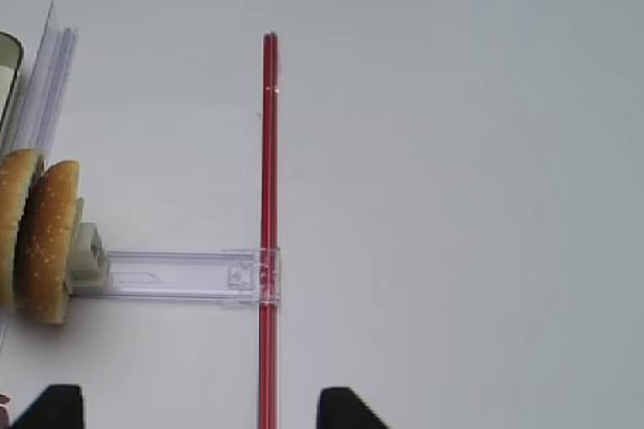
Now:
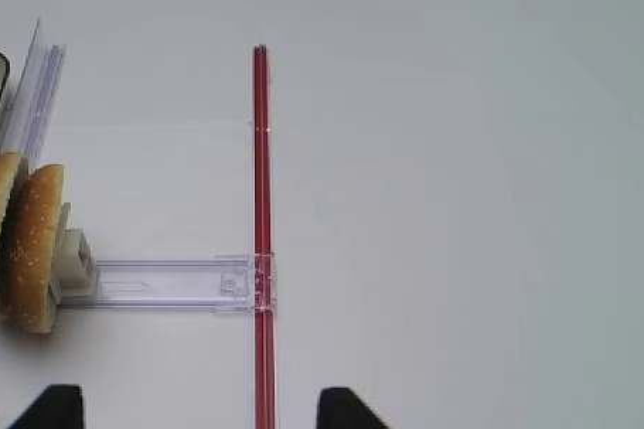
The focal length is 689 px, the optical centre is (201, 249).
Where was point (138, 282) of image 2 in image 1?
[147, 273]
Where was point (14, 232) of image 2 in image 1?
[31, 229]
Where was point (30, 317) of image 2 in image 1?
[45, 310]
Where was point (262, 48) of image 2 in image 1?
[273, 36]
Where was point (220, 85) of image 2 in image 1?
[230, 74]
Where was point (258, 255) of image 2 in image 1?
[263, 249]
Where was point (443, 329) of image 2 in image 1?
[440, 327]
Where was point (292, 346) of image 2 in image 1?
[294, 340]
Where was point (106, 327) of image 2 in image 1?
[116, 318]
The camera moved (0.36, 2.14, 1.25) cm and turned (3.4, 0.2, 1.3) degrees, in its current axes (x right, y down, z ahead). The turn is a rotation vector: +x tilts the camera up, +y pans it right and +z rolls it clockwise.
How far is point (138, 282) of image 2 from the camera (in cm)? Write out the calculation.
In image 1: (147, 273)
Lens distortion: small
With the camera's turn undone = (147, 273) rotated by (-3.4, -0.2, -1.3) degrees = (145, 315)
Parallax in y = 315 - 282 = 33 px
Pixels from centre = 315 - 249 = 66 px
Depth = (focal length * move down - pixels from centre * move ahead) / parallax = (689 * 2.14 - 66 * 1.25) / 33 = (1474.46 - 82.5) / 33 = 1391.96 / 33 = 42.2 cm
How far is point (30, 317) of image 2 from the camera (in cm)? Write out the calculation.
In image 1: (45, 310)
Lens distortion: small
With the camera's turn undone = (45, 310) rotated by (-3.4, -0.2, -1.3) degrees = (43, 355)
Parallax in y = 355 - 317 = 38 px
Pixels from centre = 355 - 249 = 106 px
Depth = (focal length * move down - pixels from centre * move ahead) / parallax = (689 * 2.14 - 106 * 1.25) / 38 = (1474.46 - 132.5) / 38 = 1341.96 / 38 = 35.3 cm
